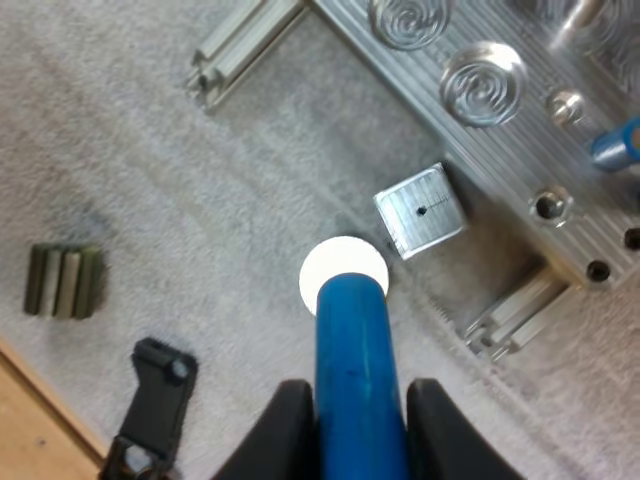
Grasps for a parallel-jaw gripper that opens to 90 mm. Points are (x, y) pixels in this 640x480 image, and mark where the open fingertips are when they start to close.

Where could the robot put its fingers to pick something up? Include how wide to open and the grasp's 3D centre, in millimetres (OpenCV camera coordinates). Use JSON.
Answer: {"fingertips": [[372, 236], [472, 188]], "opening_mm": 63, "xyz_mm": [54, -22, 352]}

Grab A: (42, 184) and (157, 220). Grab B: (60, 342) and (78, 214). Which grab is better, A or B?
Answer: B

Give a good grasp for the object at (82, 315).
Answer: [[17, 270], [132, 296]]

